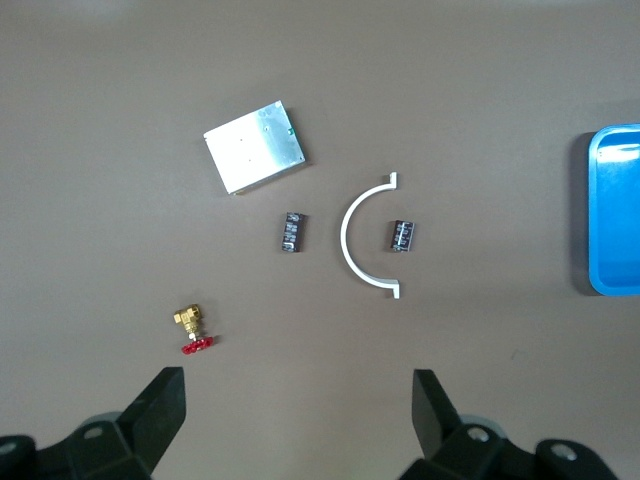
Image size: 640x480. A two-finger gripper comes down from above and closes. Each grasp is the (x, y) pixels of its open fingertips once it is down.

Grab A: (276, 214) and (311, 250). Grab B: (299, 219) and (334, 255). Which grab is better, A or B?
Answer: A

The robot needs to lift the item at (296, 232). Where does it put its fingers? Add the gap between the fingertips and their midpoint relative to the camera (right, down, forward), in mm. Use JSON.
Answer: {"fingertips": [[279, 229], [307, 233]], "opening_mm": 45, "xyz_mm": [-48, -21, 633]}

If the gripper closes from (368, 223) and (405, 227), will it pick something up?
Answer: No

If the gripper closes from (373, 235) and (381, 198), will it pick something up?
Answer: No

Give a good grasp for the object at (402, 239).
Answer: [[385, 232], [414, 238]]

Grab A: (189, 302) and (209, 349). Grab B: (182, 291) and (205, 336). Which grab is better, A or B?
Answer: A

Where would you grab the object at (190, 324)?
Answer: [[183, 330], [205, 323]]

